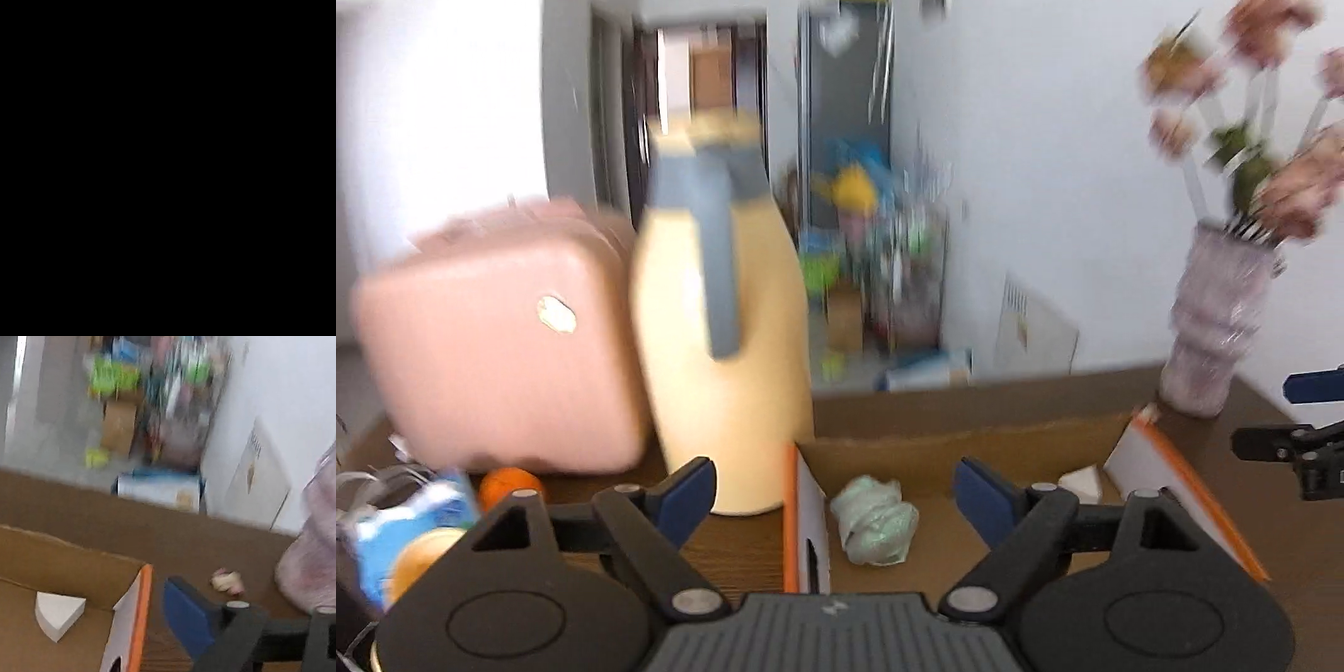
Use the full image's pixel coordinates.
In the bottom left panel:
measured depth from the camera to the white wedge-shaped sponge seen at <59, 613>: 33 cm
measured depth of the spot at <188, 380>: 183 cm
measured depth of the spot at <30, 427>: 223 cm
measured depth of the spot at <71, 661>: 32 cm
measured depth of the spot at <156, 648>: 36 cm
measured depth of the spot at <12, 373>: 279 cm
